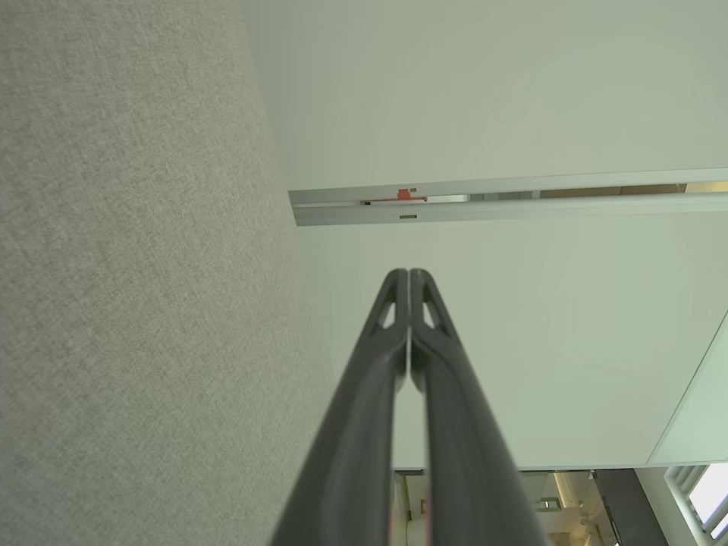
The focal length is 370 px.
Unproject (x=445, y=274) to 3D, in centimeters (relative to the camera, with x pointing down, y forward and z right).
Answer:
(0.3, 80.5, 18.1)

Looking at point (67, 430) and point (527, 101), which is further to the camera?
point (527, 101)

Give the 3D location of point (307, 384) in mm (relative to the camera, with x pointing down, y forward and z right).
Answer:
(134, 454, -67)

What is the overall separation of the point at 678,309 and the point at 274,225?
92.0 cm

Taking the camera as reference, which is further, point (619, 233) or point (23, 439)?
point (619, 233)

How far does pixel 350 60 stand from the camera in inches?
24.02

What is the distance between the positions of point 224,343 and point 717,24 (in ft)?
2.707

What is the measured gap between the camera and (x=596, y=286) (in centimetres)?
78.0

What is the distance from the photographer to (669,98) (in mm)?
567

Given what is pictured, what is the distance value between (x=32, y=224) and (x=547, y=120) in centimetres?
70.0

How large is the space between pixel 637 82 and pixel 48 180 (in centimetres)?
76.9

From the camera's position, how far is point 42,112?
0.153m

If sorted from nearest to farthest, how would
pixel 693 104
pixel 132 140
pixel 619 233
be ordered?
pixel 132 140, pixel 693 104, pixel 619 233

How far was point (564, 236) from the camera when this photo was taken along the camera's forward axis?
727 millimetres

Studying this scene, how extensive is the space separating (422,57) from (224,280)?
521 mm

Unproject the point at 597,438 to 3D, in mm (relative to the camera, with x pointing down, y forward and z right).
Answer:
(478, 1007, 672)

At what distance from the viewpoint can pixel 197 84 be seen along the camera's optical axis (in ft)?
0.830

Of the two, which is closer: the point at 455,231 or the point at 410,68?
the point at 410,68

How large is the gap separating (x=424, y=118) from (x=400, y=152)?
0.074 m

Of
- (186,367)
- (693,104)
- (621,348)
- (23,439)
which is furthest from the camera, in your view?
(621,348)

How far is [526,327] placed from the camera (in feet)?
2.822

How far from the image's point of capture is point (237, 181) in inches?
11.85

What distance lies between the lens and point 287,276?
407 mm
